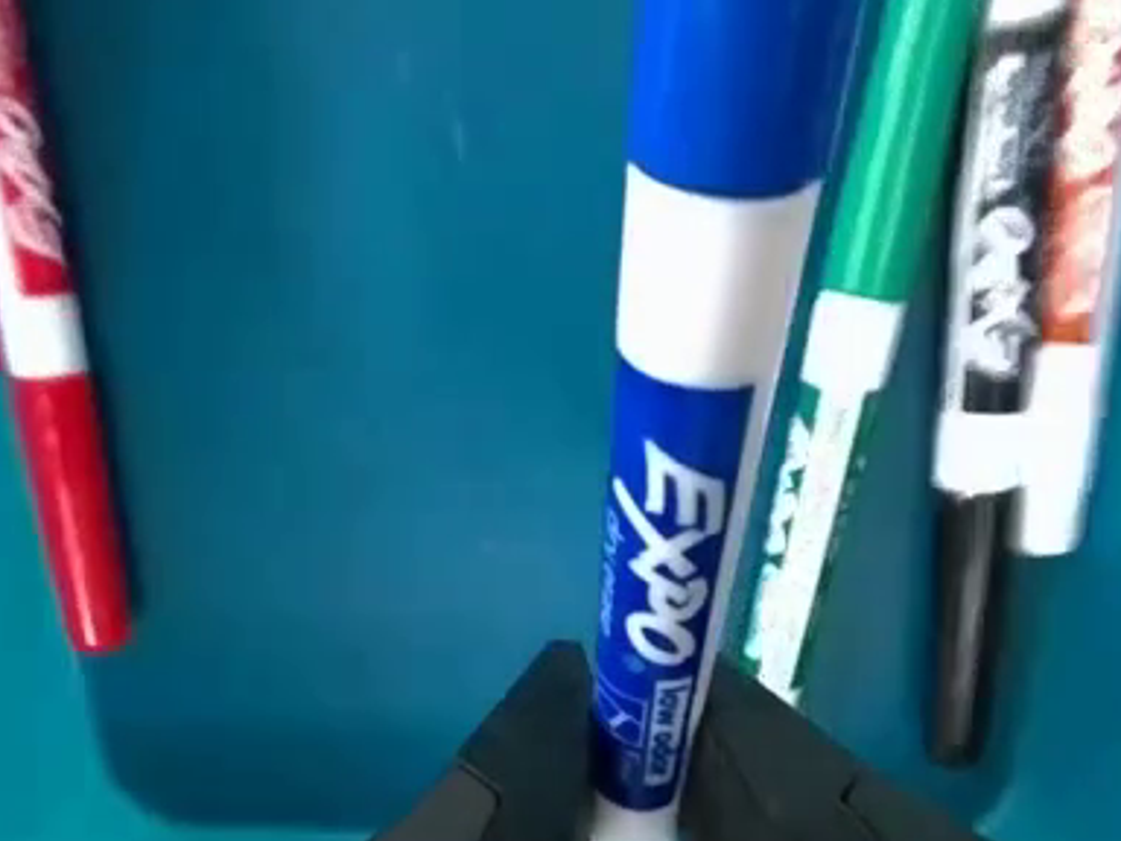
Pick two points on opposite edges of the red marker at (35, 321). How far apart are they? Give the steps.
Physical span: about 1.1 cm
Endpoints: (0, 328), (77, 313)
Span in pixels = sqrt((77 - 0)^2 + (328 - 313)^2) = 78 px
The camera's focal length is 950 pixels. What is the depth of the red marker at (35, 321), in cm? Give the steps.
Depth = focal length * physical span / span in pixels = 950 * 1.1 / 78 = 13.4 cm
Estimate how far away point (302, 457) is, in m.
0.155
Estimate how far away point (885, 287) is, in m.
0.126
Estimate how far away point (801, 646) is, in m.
0.147
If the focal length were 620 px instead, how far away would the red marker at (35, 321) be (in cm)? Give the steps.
Depth = focal length * physical span / span in pixels = 620 * 1.1 / 78 = 8.7 cm
